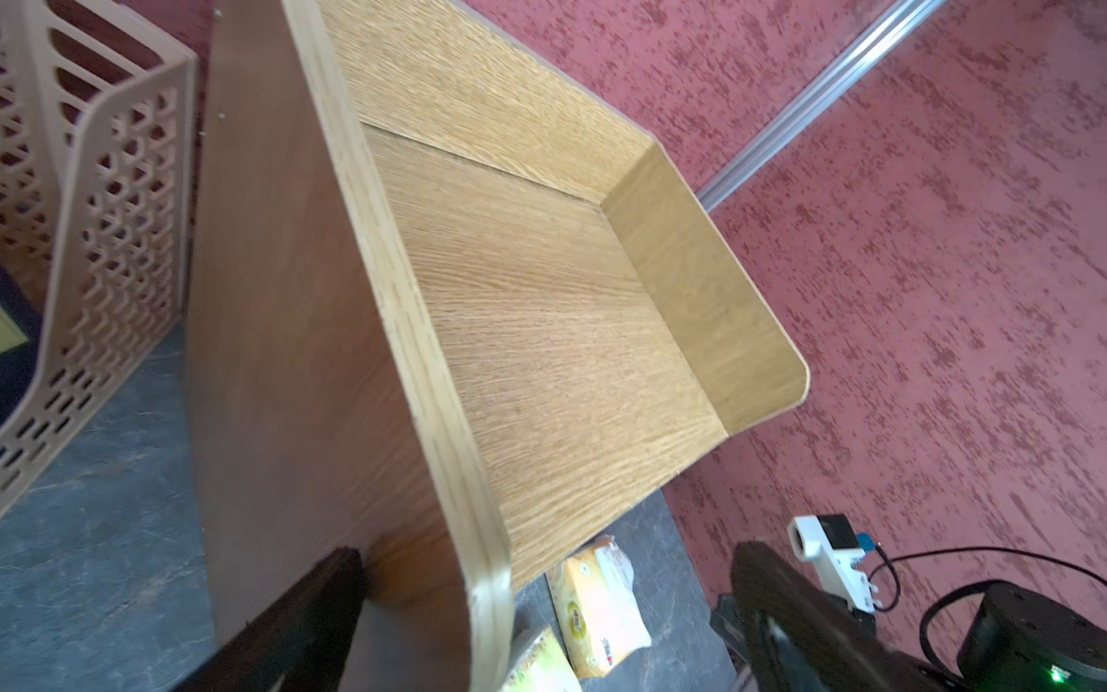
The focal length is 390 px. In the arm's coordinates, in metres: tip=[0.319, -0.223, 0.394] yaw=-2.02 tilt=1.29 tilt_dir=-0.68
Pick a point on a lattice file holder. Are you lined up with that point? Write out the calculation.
Lattice file holder: at (101, 59)
Where the gripper would land if lowered straight down: (419, 613)
Offset right in the image ≈ -0.245 m
Offset up in the image ≈ 0.260 m
Image right, in the arm's axes = (cos(yaw), sin(yaw)) = (cos(-2.02), sin(-2.02)) = (-0.434, -0.901)
Image up, in the arm's axes = (-sin(yaw), cos(yaw)) = (0.901, -0.434)
Move = offset right · image right + offset up · image up = -0.245 · (-0.434, -0.901) + 0.260 · (0.901, -0.434) = (0.341, 0.108) m
Target = tip + move = (0.319, -0.223) + (0.341, 0.108) = (0.660, -0.115) m
Distance to move = √(0.341² + 0.108²) = 0.358 m
Lined up (within 0.02 m)? 0.358 ≥ 0.02, so no
